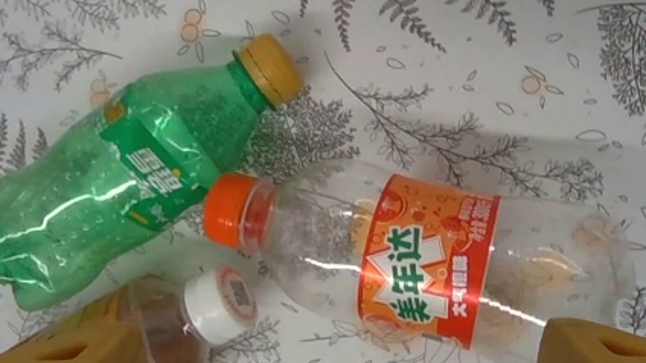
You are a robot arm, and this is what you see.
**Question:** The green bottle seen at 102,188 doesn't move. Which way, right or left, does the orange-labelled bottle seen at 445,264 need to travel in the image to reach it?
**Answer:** left

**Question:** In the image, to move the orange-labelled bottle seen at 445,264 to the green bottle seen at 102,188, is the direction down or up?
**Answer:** up

